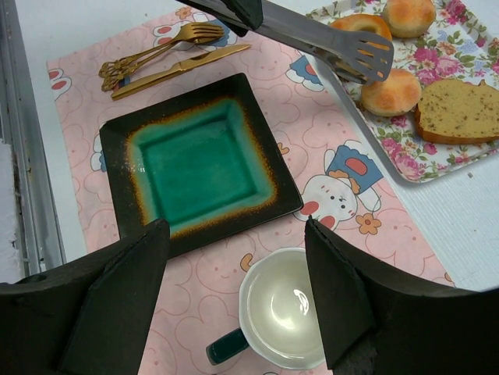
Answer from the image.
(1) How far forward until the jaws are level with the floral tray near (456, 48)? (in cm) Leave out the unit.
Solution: 33.2
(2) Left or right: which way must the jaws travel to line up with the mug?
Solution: right
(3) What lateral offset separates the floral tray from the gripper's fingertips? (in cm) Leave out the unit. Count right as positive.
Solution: 28.6
